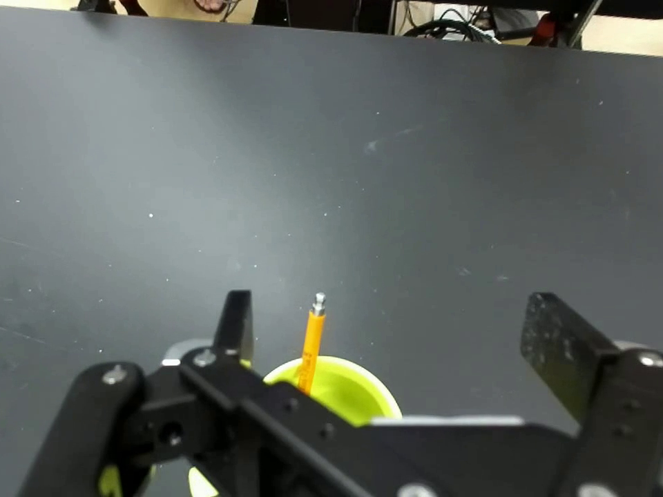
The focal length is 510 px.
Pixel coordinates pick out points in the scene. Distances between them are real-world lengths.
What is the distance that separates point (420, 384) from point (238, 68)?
12.46 inches

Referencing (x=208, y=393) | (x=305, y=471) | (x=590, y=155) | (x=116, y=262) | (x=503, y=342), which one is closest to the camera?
(x=305, y=471)

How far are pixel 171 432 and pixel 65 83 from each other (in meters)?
0.45

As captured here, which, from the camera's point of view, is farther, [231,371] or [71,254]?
[71,254]

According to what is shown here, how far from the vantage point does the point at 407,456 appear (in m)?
0.09

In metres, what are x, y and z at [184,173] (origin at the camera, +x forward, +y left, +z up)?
(0.422, 0.125, 0.064)

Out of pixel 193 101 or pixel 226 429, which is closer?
pixel 226 429

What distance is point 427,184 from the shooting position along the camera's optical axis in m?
0.41

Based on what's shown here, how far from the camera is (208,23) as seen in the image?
48.2cm

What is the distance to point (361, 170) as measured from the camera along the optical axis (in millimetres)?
420

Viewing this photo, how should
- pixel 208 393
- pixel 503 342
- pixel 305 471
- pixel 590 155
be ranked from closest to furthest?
pixel 305 471
pixel 208 393
pixel 503 342
pixel 590 155

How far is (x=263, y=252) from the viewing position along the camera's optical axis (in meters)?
0.40

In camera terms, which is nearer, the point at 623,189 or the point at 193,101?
the point at 623,189

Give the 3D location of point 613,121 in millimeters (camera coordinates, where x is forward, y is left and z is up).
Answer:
(434, -230, 104)

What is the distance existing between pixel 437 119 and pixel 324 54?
12.1 cm

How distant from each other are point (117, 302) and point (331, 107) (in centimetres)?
24.2

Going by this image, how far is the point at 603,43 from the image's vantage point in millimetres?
1384

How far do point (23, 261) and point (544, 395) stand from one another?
40.6 cm

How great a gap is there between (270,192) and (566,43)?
1.066 feet

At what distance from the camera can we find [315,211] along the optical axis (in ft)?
1.34

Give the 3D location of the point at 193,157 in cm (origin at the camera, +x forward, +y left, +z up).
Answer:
(42.8, 11.8, 7.8)

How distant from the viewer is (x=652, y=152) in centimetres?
42.3

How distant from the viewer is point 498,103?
1.449ft
